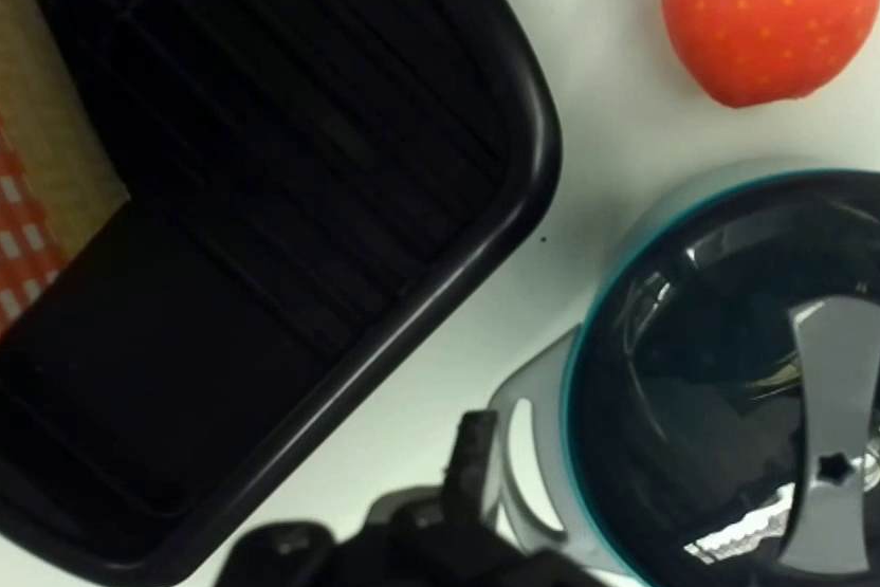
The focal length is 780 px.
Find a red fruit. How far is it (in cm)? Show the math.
Location: (769, 15)
Opposite edges: (668, 31), (868, 31)
Size in pixels = 868 - 668 = 200 px
Actual size ≈ 4.7 cm
Distance from the camera = focal length * actual size / size in pixels = 780 * 4.7 / 200 = 18.3 cm
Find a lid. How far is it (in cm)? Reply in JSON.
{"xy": [844, 300], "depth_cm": 15.6}
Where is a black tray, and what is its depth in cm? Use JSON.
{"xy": [313, 86], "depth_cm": 23.7}
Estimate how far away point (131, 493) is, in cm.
28.9
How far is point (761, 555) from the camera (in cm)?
17.5
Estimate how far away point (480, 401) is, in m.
0.26
